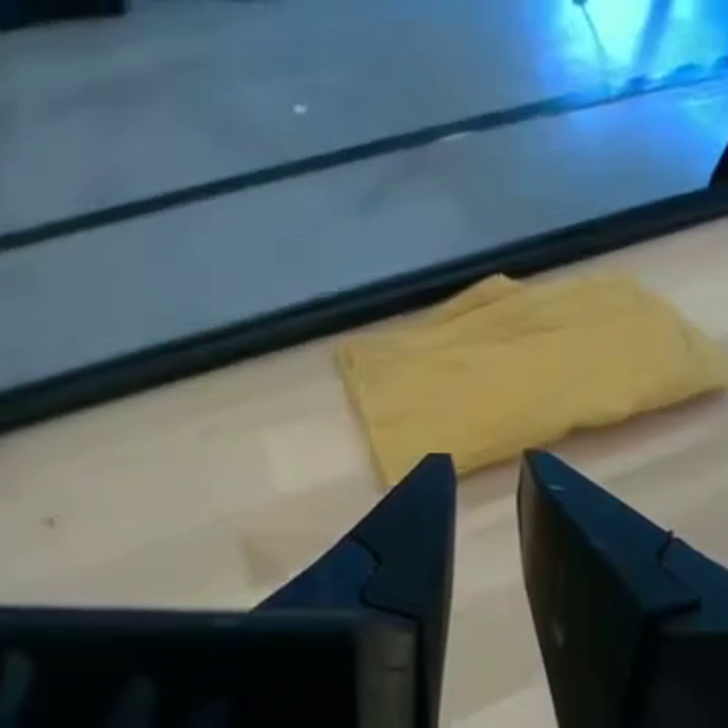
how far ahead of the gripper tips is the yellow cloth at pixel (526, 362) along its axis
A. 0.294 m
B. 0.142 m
A. 0.294 m

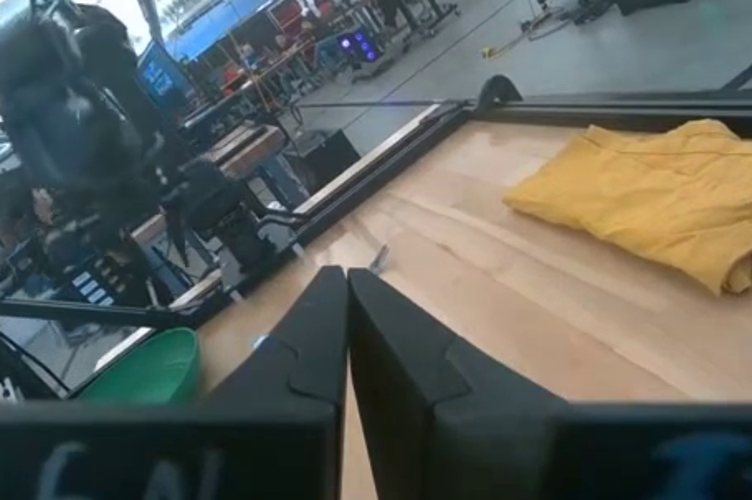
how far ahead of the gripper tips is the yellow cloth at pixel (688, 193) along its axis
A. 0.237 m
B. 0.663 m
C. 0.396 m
A. 0.237 m

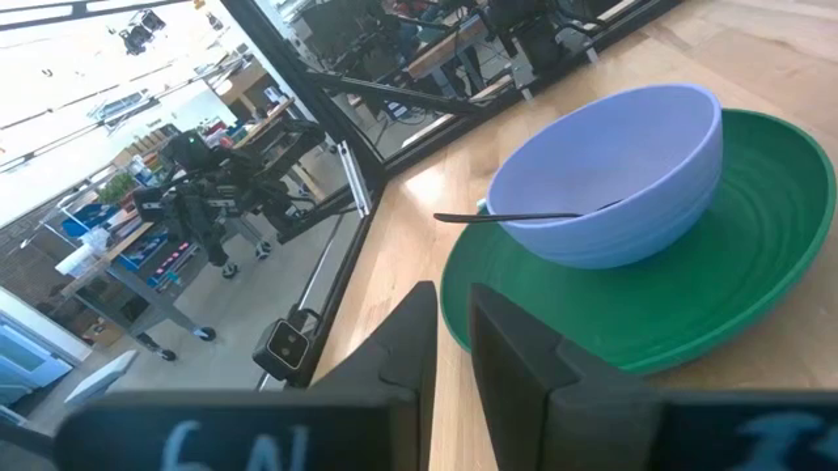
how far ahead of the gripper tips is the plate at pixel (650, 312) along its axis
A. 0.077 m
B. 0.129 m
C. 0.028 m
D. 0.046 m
B. 0.129 m

